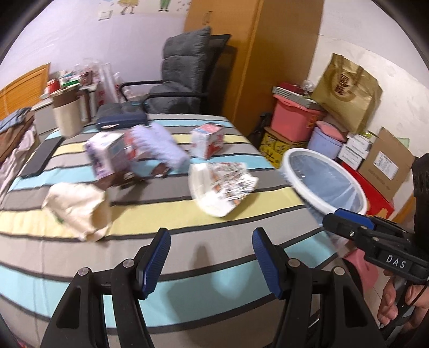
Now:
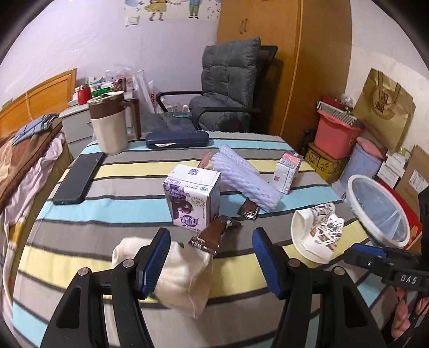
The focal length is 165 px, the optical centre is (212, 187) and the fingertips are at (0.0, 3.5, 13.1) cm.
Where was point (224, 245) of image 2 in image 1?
[128, 196]
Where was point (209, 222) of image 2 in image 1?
[115, 175]
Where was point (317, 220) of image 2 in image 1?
[218, 176]
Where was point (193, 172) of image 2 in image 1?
[104, 136]
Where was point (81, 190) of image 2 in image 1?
[41, 165]
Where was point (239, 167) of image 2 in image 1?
[156, 137]
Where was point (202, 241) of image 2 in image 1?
[99, 182]
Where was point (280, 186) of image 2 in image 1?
[198, 152]
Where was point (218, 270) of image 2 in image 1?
[119, 214]
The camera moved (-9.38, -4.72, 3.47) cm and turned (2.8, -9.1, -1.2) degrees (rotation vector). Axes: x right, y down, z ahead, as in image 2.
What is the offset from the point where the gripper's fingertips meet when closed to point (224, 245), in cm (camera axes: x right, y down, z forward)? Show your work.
Match in image 1: (128, 196)
Lens distortion: too large to triangulate
Depth by eye ≈ 18.5 cm
Right of the camera ≈ 1.3 cm
Down from the camera ≈ 6.8 cm
From the fingertips = (right, down, depth) − fingertips = (1.3, 6.8, 18.5) − (0.0, 3.5, 13.1) = (1.3, 3.3, 5.4) cm
Between the fingers? no
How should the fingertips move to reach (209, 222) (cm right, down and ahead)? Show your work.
Match in image 1: (115, 175)
Lens distortion: too large to triangulate
Depth by eye ≈ 17.6 cm
Right of the camera = (x − centre x) × depth / focal length = (209 − 212) × 17.6 / 165 = -0.3 cm
Down from the camera = (y − centre y) × depth / focal length = (222 − 187) × 17.6 / 165 = 3.7 cm
From the fingertips = (right, down, depth) − fingertips = (-0.3, 3.7, 17.6) − (0.0, 3.5, 13.1) = (-0.3, 0.2, 4.5) cm
Between the fingers? no
